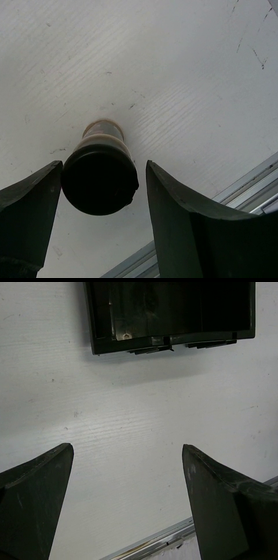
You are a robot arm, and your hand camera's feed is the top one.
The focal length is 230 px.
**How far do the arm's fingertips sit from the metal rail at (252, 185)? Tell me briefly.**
roughly 17.6 cm

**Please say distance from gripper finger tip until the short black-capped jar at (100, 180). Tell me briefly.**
roughly 3.1 cm

